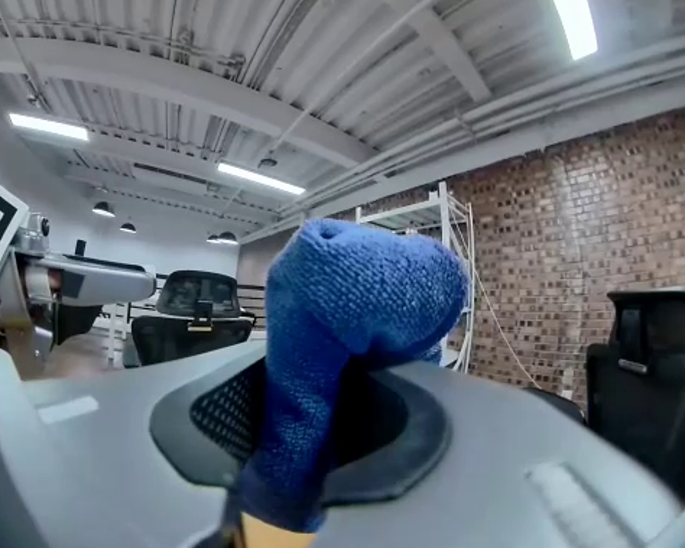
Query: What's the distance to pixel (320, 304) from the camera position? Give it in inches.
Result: 2.5 inches
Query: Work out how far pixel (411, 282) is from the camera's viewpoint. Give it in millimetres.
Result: 65 millimetres
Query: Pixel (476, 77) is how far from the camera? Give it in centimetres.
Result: 116.0 centimetres
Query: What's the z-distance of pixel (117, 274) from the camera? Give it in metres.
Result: 0.118 metres
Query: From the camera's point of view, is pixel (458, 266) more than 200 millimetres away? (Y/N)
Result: N
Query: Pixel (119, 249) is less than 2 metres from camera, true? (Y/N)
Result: N
